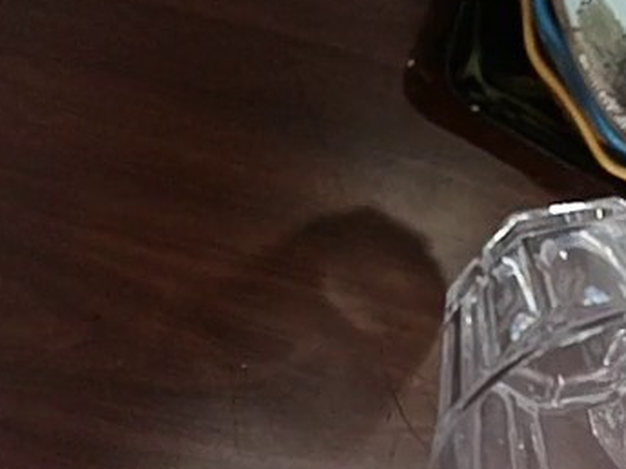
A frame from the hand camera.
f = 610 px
The camera is separated from the surface at (399, 129) by 24.5 cm.
The picture puts the surface at (37, 468) at a depth of 22.5 cm.
The surface at (612, 117) and the surface at (399, 129) are 8.9 cm apart.
Along the camera's viewing axis, the surface at (323, 255) is 24.1 cm out.
Of the surface at (102, 189) and the surface at (612, 117), the more distant from the viewpoint is the surface at (102, 189).
In camera coordinates, the surface at (386, 320) has a depth of 24.3 cm.
The camera is separated from the surface at (46, 300) by 22.8 cm.
The direct distance between the surface at (386, 320) and the surface at (102, 189) works out to 12.4 cm.
